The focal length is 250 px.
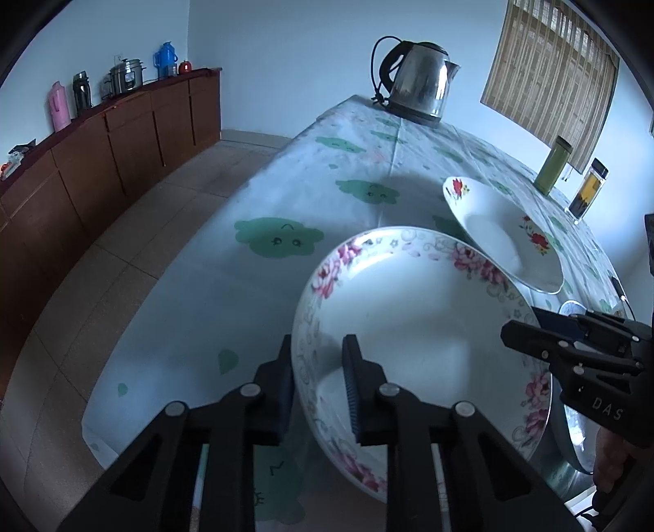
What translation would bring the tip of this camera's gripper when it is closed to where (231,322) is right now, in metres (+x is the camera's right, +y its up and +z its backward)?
(-0.051, 0.010, -0.007)

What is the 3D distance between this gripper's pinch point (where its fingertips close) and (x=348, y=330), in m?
0.019

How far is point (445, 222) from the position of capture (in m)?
0.233

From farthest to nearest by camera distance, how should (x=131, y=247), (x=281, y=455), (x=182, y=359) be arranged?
(x=131, y=247) → (x=182, y=359) → (x=281, y=455)

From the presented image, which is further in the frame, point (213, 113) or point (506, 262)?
point (213, 113)

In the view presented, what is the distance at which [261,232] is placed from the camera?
0.607 feet

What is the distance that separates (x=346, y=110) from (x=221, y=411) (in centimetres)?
58.5

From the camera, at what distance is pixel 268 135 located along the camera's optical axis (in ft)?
6.425

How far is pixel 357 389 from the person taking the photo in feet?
0.263

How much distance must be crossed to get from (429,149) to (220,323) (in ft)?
1.448

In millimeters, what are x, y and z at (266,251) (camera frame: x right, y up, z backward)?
(-38, 21, -174)

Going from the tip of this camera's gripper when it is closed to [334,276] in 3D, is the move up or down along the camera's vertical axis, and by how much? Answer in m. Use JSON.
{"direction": "up", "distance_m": 0.037}

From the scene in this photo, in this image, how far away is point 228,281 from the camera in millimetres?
154

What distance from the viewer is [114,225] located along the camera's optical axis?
1.242m

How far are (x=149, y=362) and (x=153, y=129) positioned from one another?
1925 mm

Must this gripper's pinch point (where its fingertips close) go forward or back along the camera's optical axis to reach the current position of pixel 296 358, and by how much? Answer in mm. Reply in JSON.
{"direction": "back", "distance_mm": 34}

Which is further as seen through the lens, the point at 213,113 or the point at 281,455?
the point at 213,113

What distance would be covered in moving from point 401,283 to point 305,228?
8.5 centimetres

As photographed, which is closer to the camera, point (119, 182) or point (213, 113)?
point (119, 182)

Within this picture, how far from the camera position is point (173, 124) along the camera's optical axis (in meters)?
1.410

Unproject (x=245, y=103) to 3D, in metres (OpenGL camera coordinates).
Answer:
(-0.660, 1.583, -1.763)

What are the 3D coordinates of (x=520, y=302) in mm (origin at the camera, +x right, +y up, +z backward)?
(148, -16, -141)

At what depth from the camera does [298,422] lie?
0.109 m

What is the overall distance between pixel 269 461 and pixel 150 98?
196.8 centimetres

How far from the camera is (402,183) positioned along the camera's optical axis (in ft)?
0.880

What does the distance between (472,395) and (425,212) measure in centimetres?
18.3

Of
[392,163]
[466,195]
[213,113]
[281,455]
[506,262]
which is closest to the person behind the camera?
[281,455]
